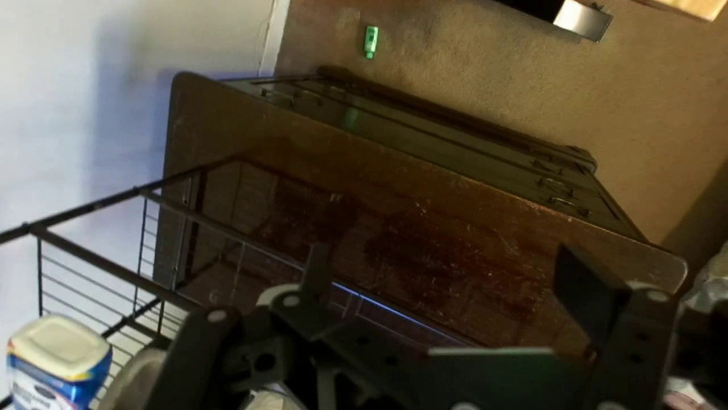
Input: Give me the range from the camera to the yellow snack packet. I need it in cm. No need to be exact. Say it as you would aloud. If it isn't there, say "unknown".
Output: unknown
Input: Do you see a blue-and-white container anywhere? Yes or no?
Output: Yes
